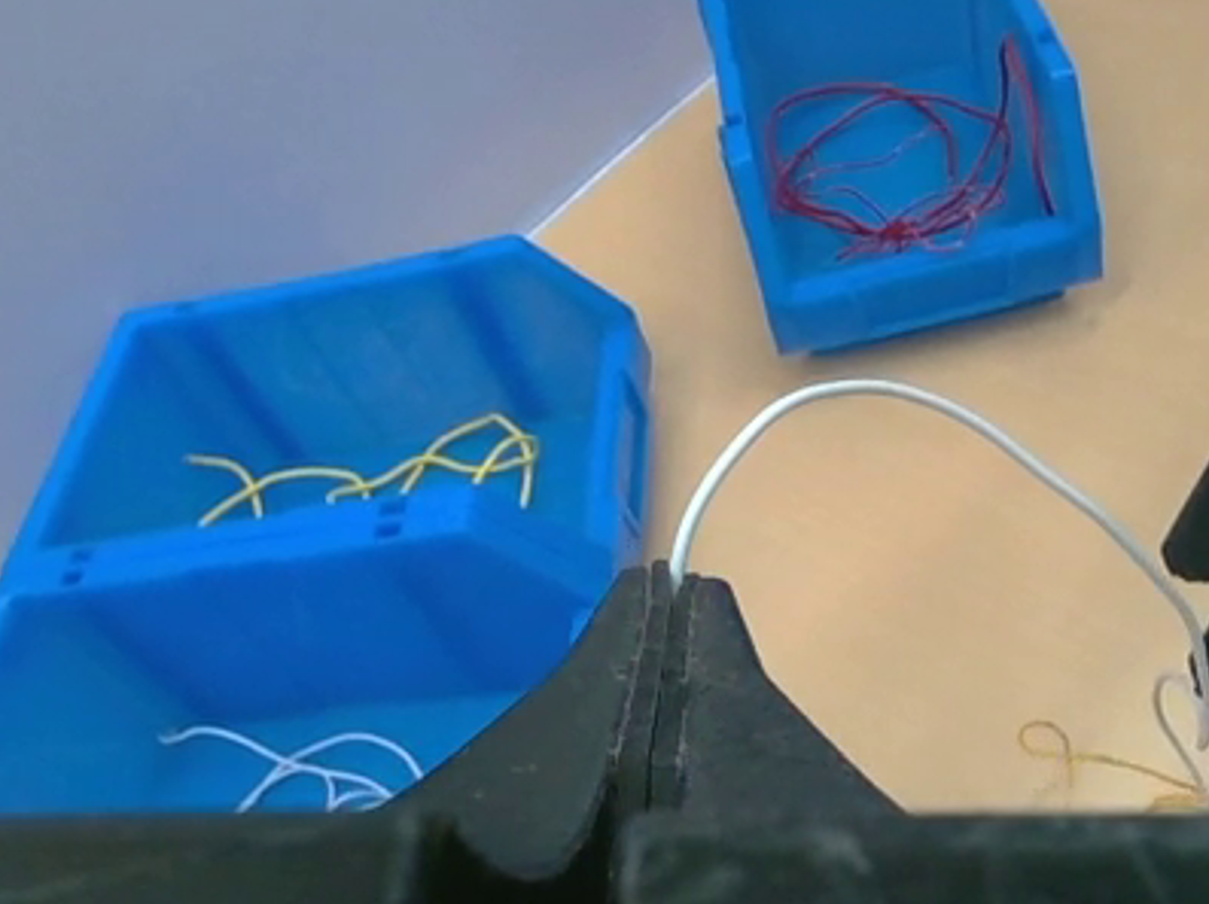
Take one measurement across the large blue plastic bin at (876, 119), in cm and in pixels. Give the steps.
True size ≈ 15.0 cm
Edges: (725, 161), (1071, 65)
Size in the image = √((1071 − 725)² + (161 − 65)²) = 359 px
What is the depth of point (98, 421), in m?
0.518
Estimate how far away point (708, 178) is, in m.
0.697
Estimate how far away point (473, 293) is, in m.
0.533
